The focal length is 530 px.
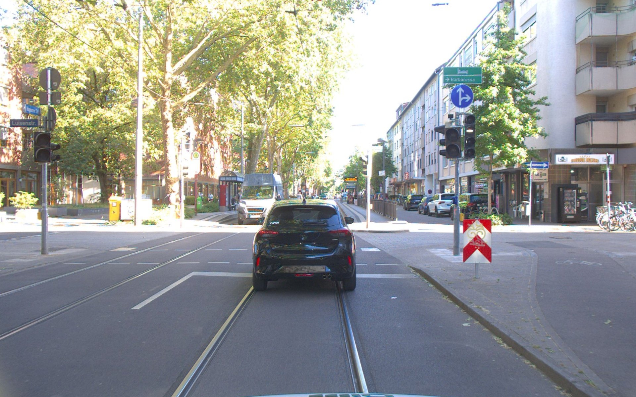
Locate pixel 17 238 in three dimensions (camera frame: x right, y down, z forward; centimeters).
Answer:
(-1131, 150, 1975)

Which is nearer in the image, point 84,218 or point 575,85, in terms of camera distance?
point 575,85

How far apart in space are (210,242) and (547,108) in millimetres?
21709

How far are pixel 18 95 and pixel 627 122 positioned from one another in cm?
4408

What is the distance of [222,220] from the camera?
96.5 feet

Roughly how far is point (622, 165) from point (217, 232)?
21887 mm

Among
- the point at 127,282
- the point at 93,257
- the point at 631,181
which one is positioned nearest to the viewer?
the point at 127,282

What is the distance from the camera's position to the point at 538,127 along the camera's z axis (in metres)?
31.6

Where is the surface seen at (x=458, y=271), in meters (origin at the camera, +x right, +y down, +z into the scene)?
(2.58, 1.37, 10.14)

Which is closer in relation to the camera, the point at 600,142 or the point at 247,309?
the point at 247,309

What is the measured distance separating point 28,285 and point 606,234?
1916cm

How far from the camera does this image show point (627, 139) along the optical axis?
27.6 metres

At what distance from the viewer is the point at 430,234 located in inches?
812

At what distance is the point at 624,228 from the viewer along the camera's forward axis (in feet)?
73.6

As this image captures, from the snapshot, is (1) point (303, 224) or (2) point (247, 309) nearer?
(2) point (247, 309)

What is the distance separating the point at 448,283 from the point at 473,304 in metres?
1.61

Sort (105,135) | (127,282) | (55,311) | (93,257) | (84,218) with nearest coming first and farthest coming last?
(55,311) < (127,282) < (93,257) < (84,218) < (105,135)

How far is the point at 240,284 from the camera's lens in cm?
924

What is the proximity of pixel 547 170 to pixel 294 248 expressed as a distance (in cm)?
2575

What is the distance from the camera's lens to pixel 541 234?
20.3 meters

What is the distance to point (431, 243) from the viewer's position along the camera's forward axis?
16.4 m

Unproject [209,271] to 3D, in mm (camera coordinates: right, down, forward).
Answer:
(-2283, 1462, 10749)

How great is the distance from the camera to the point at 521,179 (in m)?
35.1
